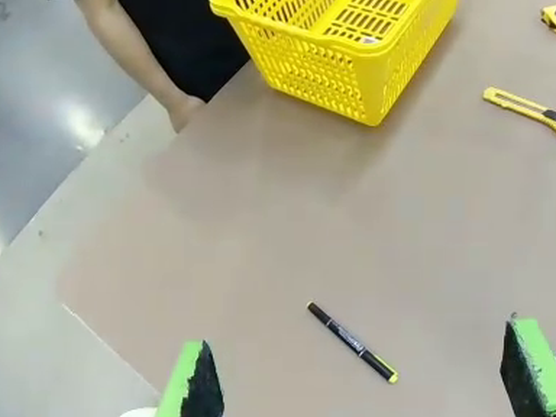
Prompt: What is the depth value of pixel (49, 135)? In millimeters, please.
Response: 2156 mm

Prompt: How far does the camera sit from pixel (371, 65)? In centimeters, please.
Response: 57.0 cm

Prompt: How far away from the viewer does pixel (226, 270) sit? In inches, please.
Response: 25.6 in

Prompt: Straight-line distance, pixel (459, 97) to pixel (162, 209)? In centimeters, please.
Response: 44.9 cm

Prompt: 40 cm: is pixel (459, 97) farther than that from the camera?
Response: yep

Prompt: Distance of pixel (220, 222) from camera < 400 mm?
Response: nope

